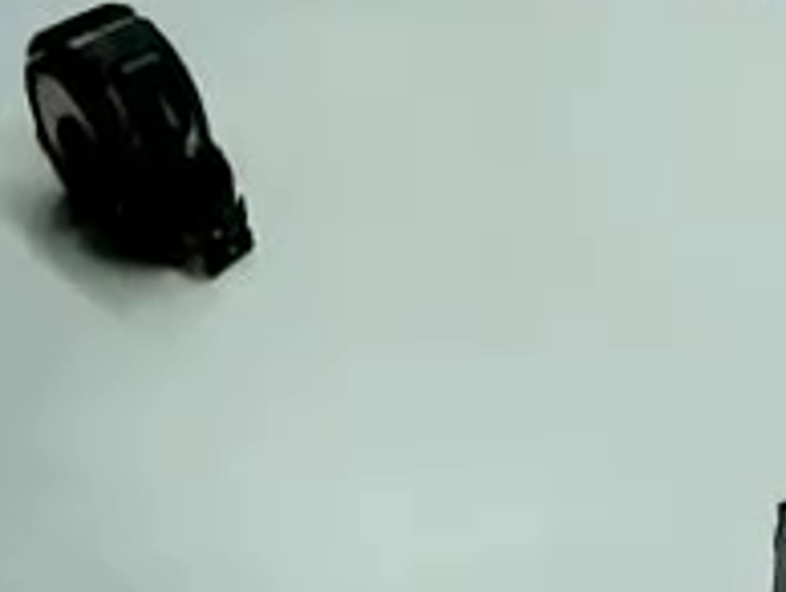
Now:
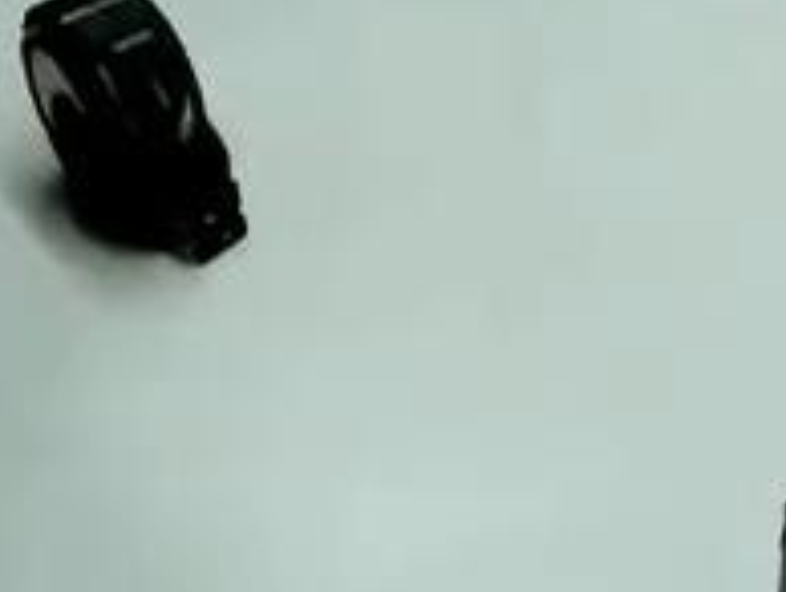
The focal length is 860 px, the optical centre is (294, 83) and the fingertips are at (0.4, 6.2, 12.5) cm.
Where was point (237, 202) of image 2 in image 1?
[243, 217]
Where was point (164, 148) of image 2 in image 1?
[171, 165]
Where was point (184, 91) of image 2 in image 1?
[190, 110]
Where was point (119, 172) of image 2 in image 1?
[127, 190]
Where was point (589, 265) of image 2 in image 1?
[583, 265]
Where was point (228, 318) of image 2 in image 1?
[230, 331]
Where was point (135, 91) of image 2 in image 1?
[144, 110]
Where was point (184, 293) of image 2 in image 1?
[189, 308]
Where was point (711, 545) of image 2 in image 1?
[703, 552]
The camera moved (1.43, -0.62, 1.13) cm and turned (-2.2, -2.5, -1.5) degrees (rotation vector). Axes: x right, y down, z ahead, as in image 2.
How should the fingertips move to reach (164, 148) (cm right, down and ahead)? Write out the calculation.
Same point in image 1: (171, 165)
Lens distortion: small
With the camera's turn undone = (171, 165) rotated by (2.2, 2.5, 1.5) degrees = (208, 129)
Disparity in x = 208 - 164 = 44 px
Pixels from centre = 208 - 294 = -86 px
Depth = (focal length * move right - pixels from centre * move ahead) / disparity = (860 * 1.43 - (-86) * 1.13) / 44 = (1229.8 - (-97.18)) / 44 = 1326.98 / 44 = 30.2 cm
Right of the camera = (x - centre x) * depth / focal length = (164 - 294) * 30.2 / 860 = -4.6 cm
Down from the camera = (y - centre y) * depth / focal length = (148 - 83) * 30.2 / 860 = 2.3 cm
Offset = (right, down, depth) - fingertips = (-4.6, 2.3, 30.2) - (0.4, 6.2, 12.5) = (-5.0, -3.9, 17.7) cm
Is that point where the fingertips would close? no
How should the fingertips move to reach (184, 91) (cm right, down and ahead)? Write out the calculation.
Same point in image 1: (190, 110)
Lens distortion: small
With the camera's turn undone = (190, 110) rotated by (2.2, 2.5, 1.5) degrees = (228, 75)
Disparity in x = 228 - 184 = 44 px
Pixels from centre = 228 - 294 = -66 px
Depth = (focal length * move right - pixels from centre * move ahead) / disparity = (860 * 1.43 - (-66) * 1.13) / 44 = (1229.8 - (-74.58)) / 44 = 1304.38 / 44 = 29.6 cm
Right of the camera = (x - centre x) * depth / focal length = (184 - 294) * 29.6 / 860 = -3.8 cm
Down from the camera = (y - centre y) * depth / focal length = (91 - 83) * 29.6 / 860 = 0.3 cm
Offset = (right, down, depth) - fingertips = (-3.8, 0.3, 29.6) - (0.4, 6.2, 12.5) = (-4.2, -5.9, 17.1) cm
Is that point where the fingertips would close? no
